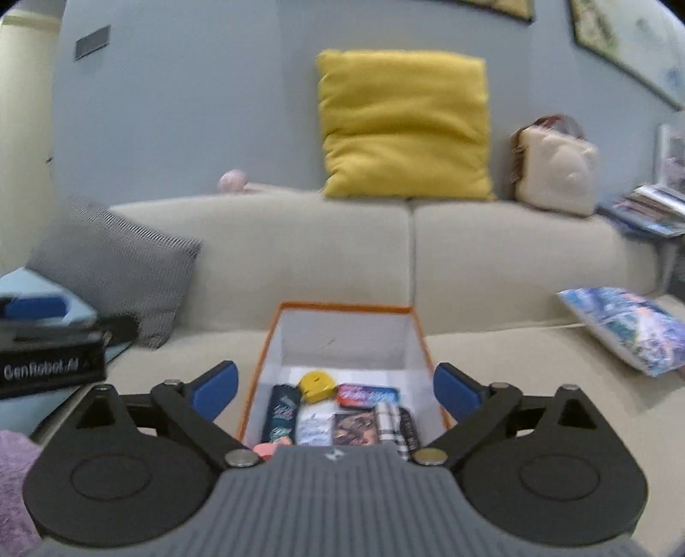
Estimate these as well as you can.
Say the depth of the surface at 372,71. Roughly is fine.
Roughly 62 cm

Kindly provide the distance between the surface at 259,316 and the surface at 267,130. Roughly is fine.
Roughly 48 cm

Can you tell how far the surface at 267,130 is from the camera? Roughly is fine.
Roughly 75 cm

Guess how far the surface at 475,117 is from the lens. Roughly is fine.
Roughly 66 cm

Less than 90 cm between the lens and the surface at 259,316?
Yes

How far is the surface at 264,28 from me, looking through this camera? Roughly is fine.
Roughly 63 cm

